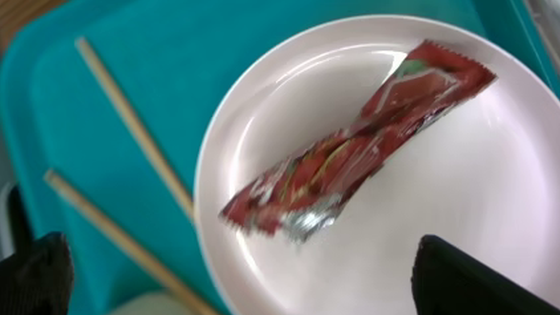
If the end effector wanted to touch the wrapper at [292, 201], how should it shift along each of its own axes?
right: 1.0 inches, then down: 2.3 inches, then forward: 3.8 inches
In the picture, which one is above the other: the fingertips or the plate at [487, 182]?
the plate at [487, 182]
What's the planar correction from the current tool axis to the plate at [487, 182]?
right: 4.7 inches, then down: 2.0 inches
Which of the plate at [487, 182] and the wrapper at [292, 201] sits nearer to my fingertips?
the wrapper
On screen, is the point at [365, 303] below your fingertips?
yes
